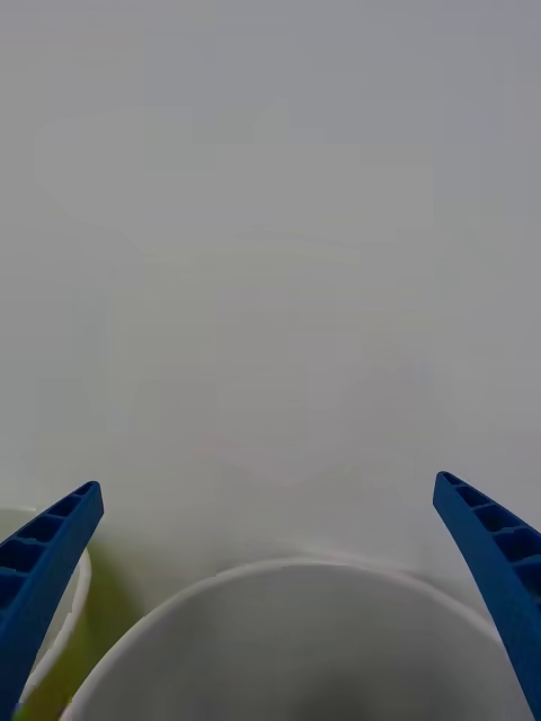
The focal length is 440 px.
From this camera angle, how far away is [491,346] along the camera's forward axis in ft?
0.67

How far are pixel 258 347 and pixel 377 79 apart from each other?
0.13 m

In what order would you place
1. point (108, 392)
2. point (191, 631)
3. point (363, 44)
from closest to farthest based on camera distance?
1. point (363, 44)
2. point (191, 631)
3. point (108, 392)

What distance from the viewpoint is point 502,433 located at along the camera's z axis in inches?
8.30

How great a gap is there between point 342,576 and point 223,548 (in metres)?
0.08

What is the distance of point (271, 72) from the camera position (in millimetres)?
201

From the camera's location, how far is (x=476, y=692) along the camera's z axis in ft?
0.67

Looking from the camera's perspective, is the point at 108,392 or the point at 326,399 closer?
the point at 326,399

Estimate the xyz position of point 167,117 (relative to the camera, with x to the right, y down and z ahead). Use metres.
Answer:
(-0.050, -0.121, 0.218)

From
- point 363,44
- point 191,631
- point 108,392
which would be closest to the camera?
point 363,44

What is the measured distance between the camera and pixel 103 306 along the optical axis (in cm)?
24.9

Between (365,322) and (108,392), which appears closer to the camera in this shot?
(365,322)

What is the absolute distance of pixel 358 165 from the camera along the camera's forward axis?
0.662ft

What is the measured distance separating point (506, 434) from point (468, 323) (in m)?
0.06

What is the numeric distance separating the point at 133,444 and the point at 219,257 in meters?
0.12

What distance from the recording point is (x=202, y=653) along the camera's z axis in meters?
0.23

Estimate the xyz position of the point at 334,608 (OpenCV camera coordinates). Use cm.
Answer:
(3.6, 13.7, 24.3)

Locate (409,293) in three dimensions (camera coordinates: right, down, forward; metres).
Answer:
(0.066, -0.032, 0.208)

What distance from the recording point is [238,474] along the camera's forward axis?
25.2 centimetres

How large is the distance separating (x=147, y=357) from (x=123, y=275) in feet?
0.15

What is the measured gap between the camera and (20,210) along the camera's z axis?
0.25 m

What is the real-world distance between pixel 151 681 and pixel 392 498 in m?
0.15

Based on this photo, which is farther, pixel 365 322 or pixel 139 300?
pixel 139 300
